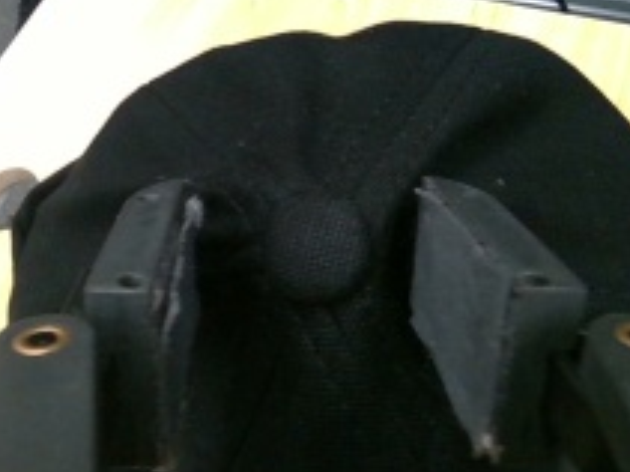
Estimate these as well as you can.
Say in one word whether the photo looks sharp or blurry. Blurry
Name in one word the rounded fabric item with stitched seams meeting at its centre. Cap
Farther one, the surface at (73, 362) or the surface at (320, 315)? the surface at (320, 315)
Give me the difference in range between the surface at (49, 168) and the black cap located at (383, 118), the first being farther. [inches] Roughly is fine. roughly 13 in
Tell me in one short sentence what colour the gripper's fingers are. The gripper's fingers are dark grey.
Give me the depth of the surface at (479, 16). [inches] Roughly is fine. roughly 18 in
